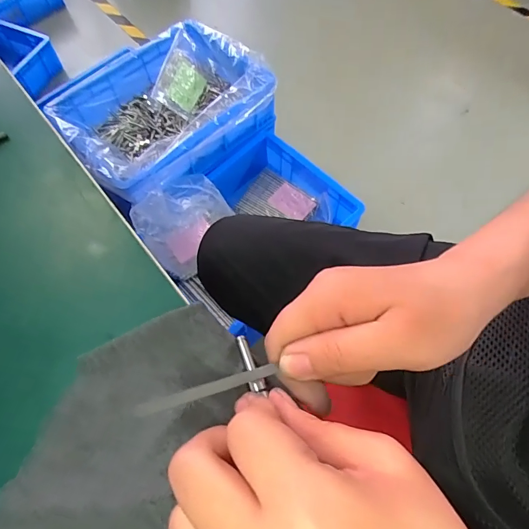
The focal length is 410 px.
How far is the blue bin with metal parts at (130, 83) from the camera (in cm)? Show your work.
Endpoints: (88, 170), (262, 58)
True size ≈ 44.9 cm
Size in pixels = √((262 - 88)² + (170 - 58)²) = 207 px
Depth = focal length · true size / size in pixels = 410 · 44.9 / 207 = 88.9 cm
